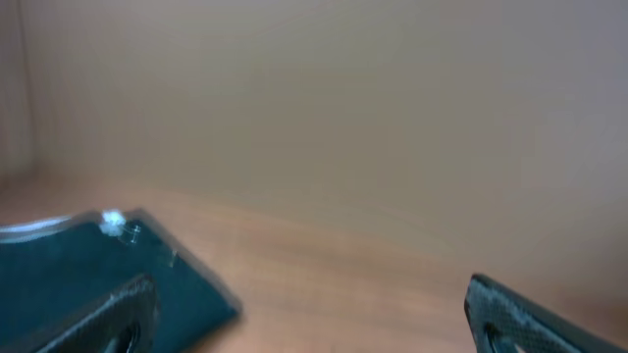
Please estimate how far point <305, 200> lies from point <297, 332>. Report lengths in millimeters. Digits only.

259

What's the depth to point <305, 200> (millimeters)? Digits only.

641

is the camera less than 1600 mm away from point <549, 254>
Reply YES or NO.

YES.

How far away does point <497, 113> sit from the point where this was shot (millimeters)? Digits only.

553

